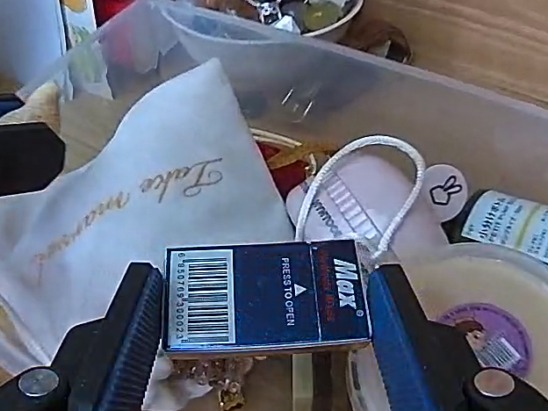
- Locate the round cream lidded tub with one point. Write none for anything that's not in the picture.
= <523, 317>
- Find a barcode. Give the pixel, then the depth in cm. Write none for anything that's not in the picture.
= <203, 299>, 12.1 cm
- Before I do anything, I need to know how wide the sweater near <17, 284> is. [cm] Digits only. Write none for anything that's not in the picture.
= none
